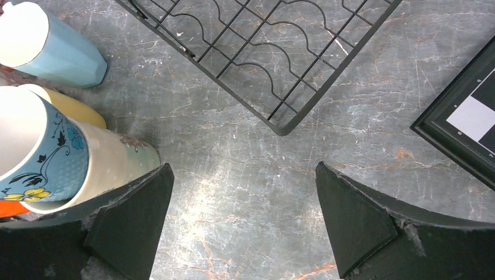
On a round trip from its current spot to the beige cup at 124,157 and back, does the gripper's outbound leg head left in the camera view?
yes
Gust hitting the black-and-white checkered board at 471,119 on its outward-facing side: would it move left or right in the photo?
left
Facing the lens head-on, would the black-and-white checkered board at 471,119 be off to your left or right?
left
